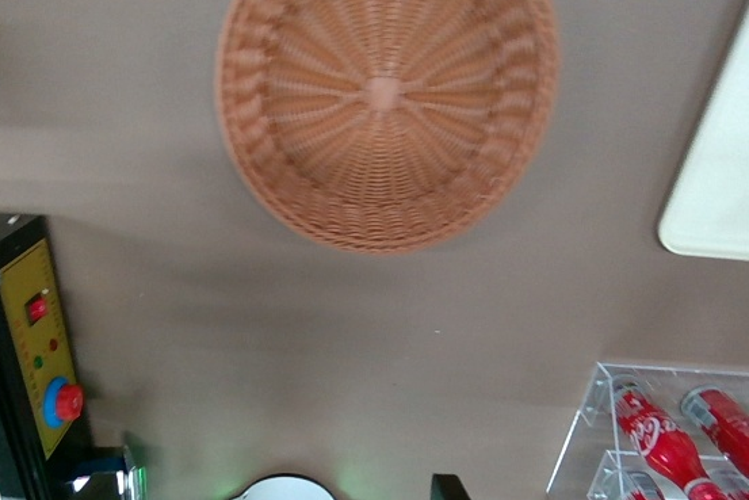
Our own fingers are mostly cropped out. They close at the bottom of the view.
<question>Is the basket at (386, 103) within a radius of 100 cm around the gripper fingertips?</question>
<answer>yes</answer>
